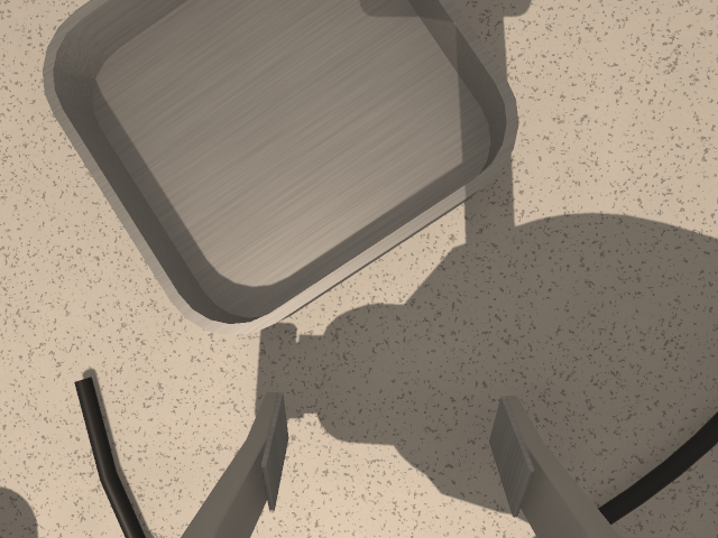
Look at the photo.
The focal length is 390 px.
Along where the gripper points, the separation between its tips and the spot at [451, 277] is 1.3 inches.
Getting the fingertips onto the tray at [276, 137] requires moving 1.6 inches left, 3.1 inches up and 2.2 inches forward.
From the end effector fingertips to the spot at [633, 265] it is 3.9 inches.
From the fingertips, the distance to the spot at [537, 77] comes to 5.1 inches.
Compared with the fingertips, the spot at [451, 277] sits off to the side by 0.9 inches right.
